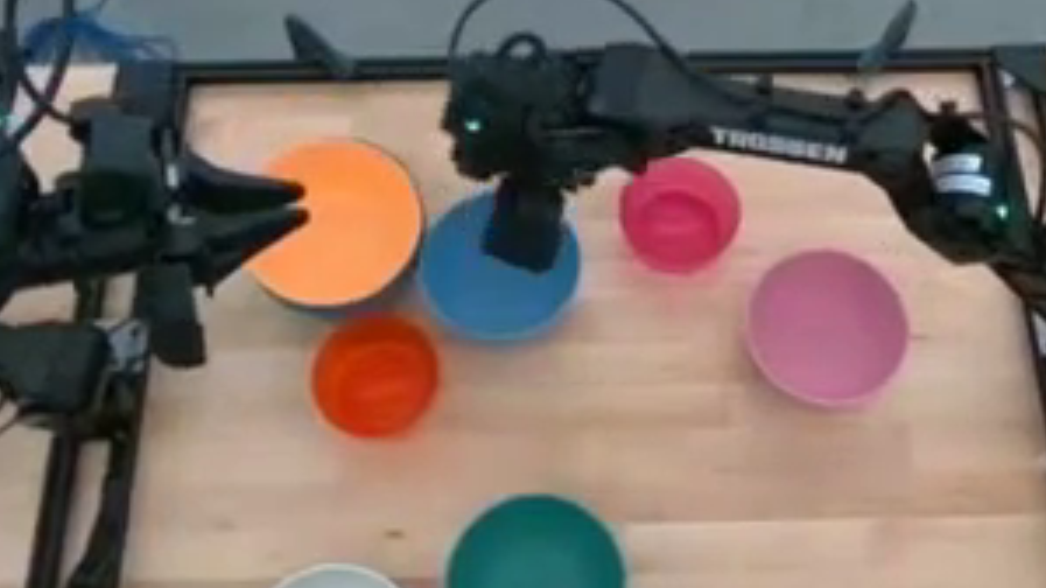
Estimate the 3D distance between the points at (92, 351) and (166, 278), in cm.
34.8
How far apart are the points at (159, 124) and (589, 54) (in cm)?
29.5
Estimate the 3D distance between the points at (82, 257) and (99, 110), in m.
0.089
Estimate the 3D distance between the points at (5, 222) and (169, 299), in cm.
9.5
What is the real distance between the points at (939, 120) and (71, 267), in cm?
56.4
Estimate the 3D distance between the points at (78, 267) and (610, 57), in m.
0.366
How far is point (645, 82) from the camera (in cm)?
76.0
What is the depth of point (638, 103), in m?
0.753
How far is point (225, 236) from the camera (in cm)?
67.7
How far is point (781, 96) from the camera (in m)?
0.754
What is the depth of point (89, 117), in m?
0.645
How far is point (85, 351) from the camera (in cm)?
91.8
